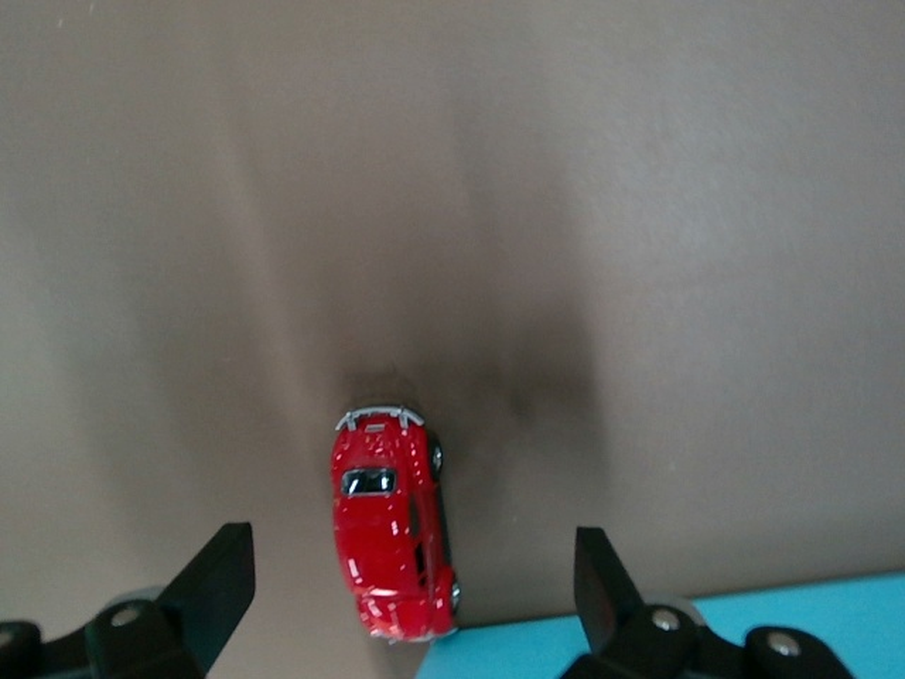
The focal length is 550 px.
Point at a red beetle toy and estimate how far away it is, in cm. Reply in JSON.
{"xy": [392, 536], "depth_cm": 22.3}
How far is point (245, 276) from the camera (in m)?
0.247
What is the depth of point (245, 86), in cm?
22.9
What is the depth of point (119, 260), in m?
0.257
